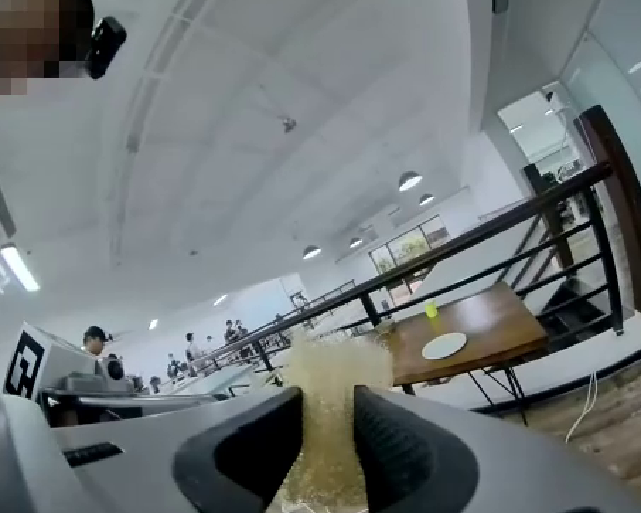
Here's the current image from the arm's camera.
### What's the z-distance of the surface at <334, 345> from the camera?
0.11 m

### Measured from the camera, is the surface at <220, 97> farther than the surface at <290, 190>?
No

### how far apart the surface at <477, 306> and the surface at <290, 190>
4.80 m

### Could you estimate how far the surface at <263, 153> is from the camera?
3.66 m

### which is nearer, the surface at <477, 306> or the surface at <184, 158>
The surface at <477, 306>

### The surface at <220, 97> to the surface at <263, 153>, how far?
1.37 m

